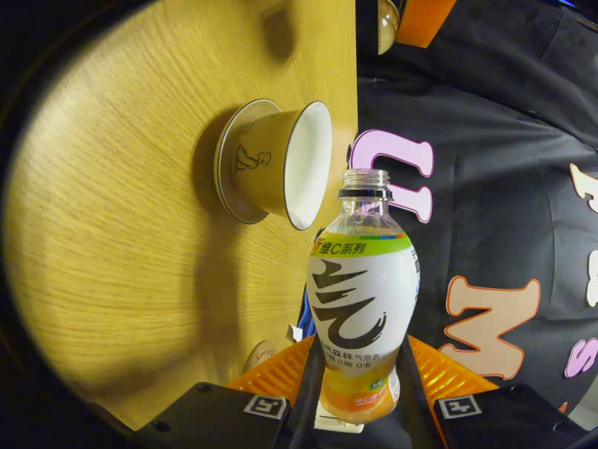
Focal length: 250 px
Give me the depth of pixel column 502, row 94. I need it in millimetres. Around 498 millimetres
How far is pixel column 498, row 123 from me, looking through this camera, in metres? Around 0.515 metres
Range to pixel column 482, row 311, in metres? Around 0.473 metres
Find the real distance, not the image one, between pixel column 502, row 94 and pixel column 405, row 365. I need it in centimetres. Around 99.3 centimetres
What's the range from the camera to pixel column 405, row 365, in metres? Around 0.088 metres
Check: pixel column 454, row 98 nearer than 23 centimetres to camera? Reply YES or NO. NO
